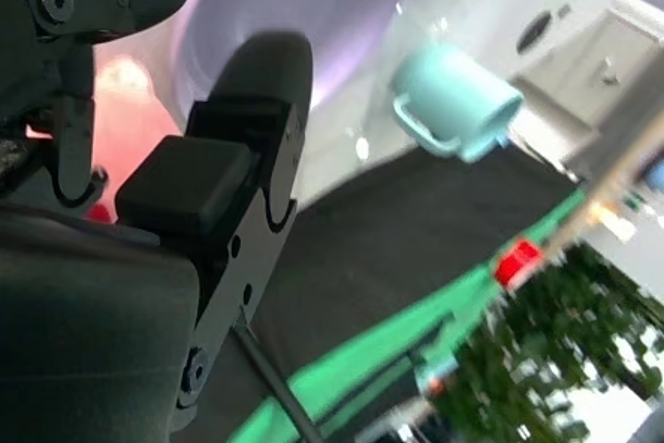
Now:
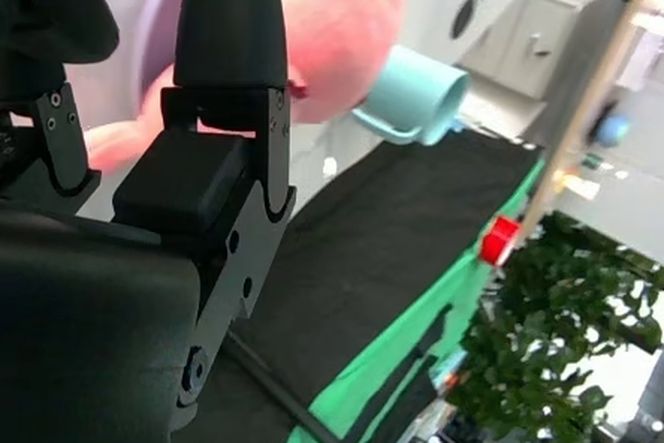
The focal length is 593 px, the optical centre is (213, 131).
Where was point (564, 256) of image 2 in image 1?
[580, 287]
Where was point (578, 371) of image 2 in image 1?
[566, 402]
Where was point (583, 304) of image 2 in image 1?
[588, 338]
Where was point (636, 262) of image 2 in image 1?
[652, 309]
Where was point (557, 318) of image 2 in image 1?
[557, 344]
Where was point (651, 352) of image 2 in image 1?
[644, 398]
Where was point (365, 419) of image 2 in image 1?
[340, 401]
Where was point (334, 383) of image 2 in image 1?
[317, 363]
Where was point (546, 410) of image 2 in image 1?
[523, 430]
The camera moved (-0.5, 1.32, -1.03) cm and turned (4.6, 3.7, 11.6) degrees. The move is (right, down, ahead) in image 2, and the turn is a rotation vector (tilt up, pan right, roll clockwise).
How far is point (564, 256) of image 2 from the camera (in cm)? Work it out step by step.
In image 1: (580, 287)
Lens distortion: small
Corrected for the turn = (580, 287) rotated by (-4.6, -3.7, -11.6) degrees = (563, 259)
Shift in y = 259 - 256 = 3 px, too small to triangulate
Depth by eye ~ 370.1 cm
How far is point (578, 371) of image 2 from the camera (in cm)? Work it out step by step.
In image 1: (566, 402)
Lens distortion: small
Corrected for the turn = (566, 402) rotated by (-4.6, -3.7, -11.6) degrees = (578, 376)
Shift in y = 376 - 371 = 5 px, too small to triangulate
Depth by eye ~ 373.7 cm
